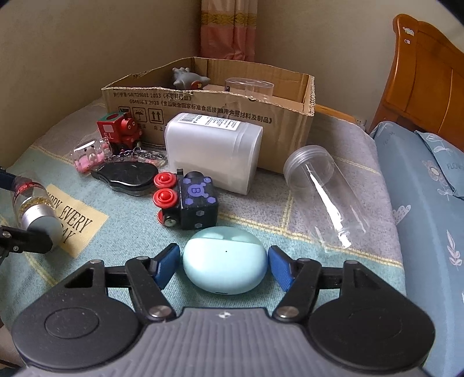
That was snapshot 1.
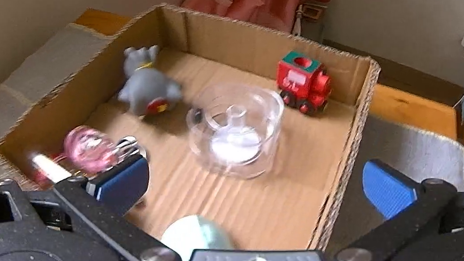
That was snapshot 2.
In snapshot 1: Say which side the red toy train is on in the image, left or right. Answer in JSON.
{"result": "left"}
